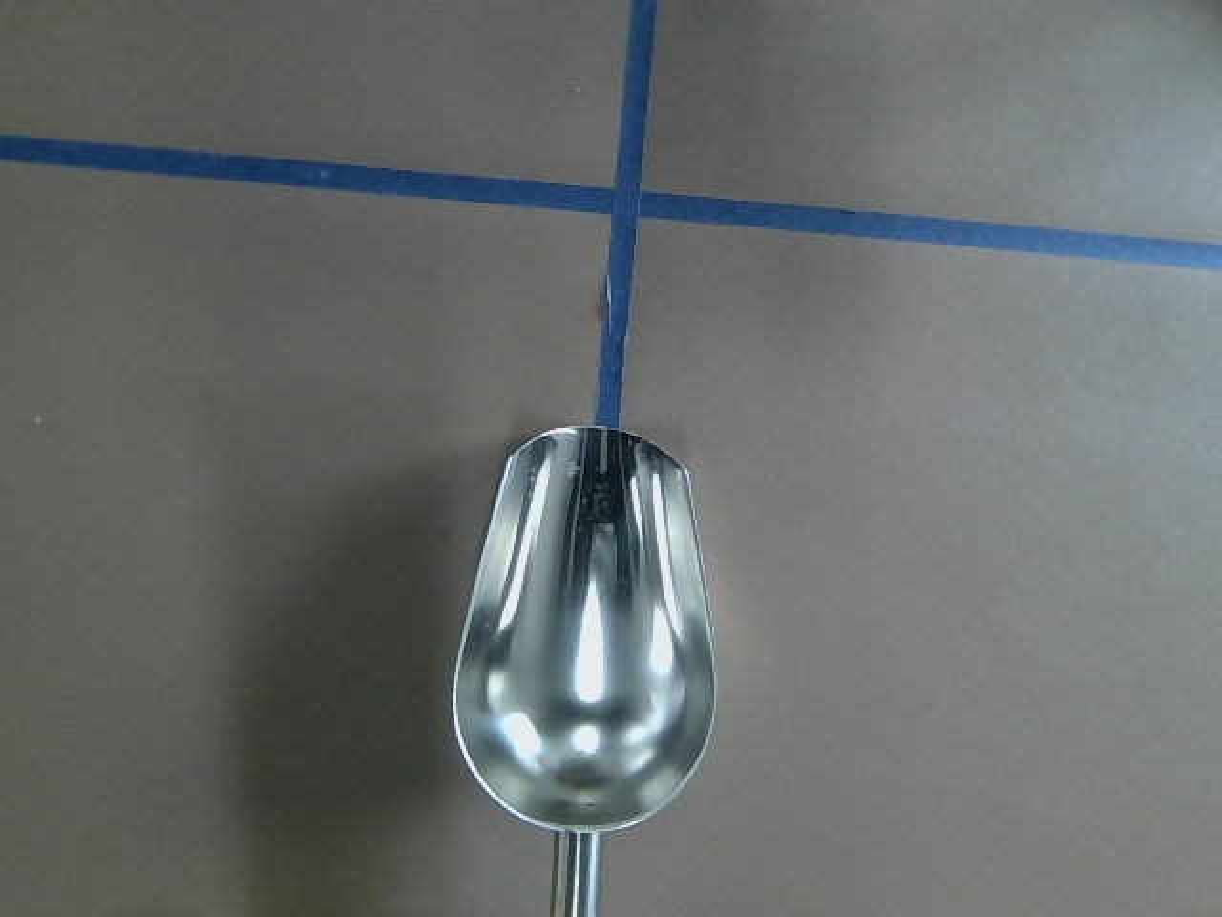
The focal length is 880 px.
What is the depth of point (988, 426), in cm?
36.1
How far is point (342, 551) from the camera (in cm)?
35.7
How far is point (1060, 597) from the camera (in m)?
0.368
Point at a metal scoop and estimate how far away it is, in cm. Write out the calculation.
Location: (583, 679)
Edges: (457, 672), (713, 672)
Apparent size = 713 - 457 = 256 px
Actual size ≈ 9.7 cm
Distance from the camera = focal length × actual size / apparent size = 880 × 9.7 / 256 = 33.3 cm
